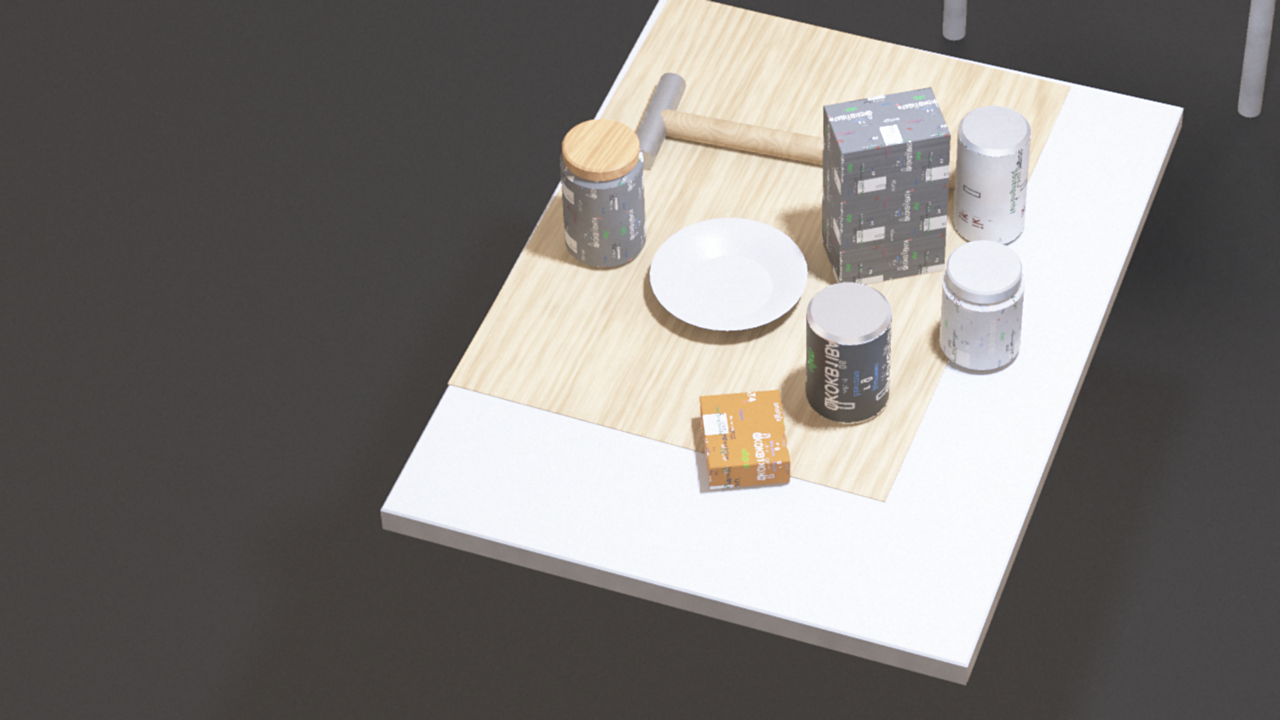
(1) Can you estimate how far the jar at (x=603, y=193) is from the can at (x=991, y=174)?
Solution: 0.35 meters.
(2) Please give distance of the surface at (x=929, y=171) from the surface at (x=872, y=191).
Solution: 0.05 meters.
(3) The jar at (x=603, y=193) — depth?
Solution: 3.21 meters.
